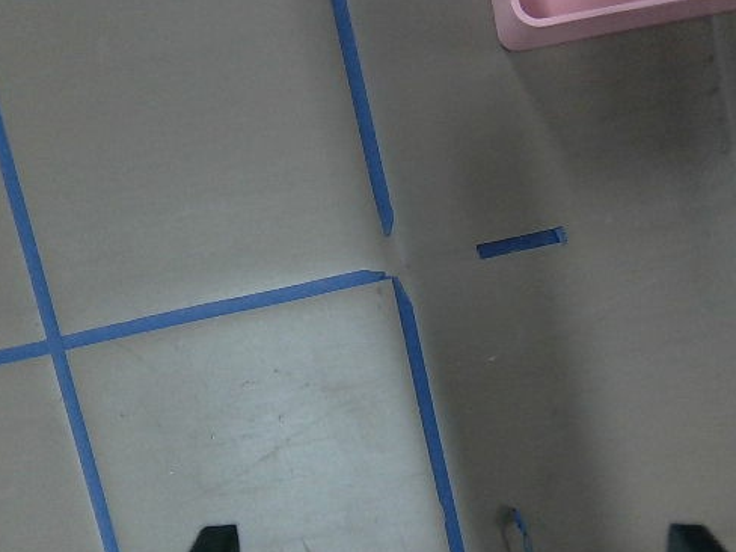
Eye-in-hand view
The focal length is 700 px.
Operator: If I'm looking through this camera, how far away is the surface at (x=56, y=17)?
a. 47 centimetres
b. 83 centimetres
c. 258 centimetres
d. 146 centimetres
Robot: a
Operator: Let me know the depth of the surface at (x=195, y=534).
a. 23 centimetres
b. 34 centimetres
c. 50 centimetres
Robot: c
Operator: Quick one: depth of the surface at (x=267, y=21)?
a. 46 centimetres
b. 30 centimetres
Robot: a
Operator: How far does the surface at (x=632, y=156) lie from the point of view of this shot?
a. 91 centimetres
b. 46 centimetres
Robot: b
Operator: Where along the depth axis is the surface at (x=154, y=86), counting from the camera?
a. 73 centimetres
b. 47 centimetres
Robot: b
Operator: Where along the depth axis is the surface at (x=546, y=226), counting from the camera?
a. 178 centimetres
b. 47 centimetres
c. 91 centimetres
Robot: b
